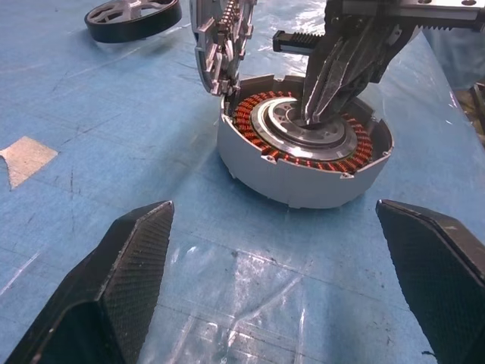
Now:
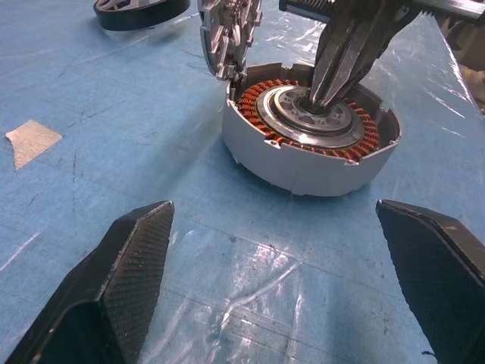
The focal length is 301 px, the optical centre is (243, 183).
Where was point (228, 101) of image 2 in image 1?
[223, 116]
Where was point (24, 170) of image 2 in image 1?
[20, 189]
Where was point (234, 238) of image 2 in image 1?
[236, 253]
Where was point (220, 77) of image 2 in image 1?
[215, 94]
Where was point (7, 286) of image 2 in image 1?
[8, 311]
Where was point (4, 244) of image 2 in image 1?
[3, 267]
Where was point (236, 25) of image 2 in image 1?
[229, 40]
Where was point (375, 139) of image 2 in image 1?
[368, 149]
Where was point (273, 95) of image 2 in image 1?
[267, 108]
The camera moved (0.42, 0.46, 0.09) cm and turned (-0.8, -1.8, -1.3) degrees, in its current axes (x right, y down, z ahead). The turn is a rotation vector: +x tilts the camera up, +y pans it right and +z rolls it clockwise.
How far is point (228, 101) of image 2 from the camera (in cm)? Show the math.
In image 1: (223, 116)
Lens distortion: small
With the camera's turn undone = (223, 116) rotated by (0.8, 1.8, 1.3) degrees = (234, 111)
Shift in y = 111 − 101 = 10 px
Pixels from centre = 111 − 183 = -72 px
Depth = (focal length × move down − pixels from centre × move ahead) ÷ shift = (301 × 0.46 − (-72) × 0.09) ÷ 10 = (138.46 − (-6.48)) ÷ 10 = 144.94 ÷ 10 = 14.5 cm
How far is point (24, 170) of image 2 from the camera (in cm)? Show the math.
In image 1: (20, 189)
Lens distortion: small
With the camera's turn undone = (20, 189) rotated by (0.8, 1.8, 1.3) degrees = (34, 180)
Shift in x = 34 − 24 = 10 px
Pixels from centre = 34 − 243 = -209 px
Depth = (focal length × move right − pixels from centre × move ahead) ÷ shift = (301 × 0.42 − (-209) × 0.09) ÷ 10 = (126.42 − (-18.81)) ÷ 10 = 145.23 ÷ 10 = 14.5 cm
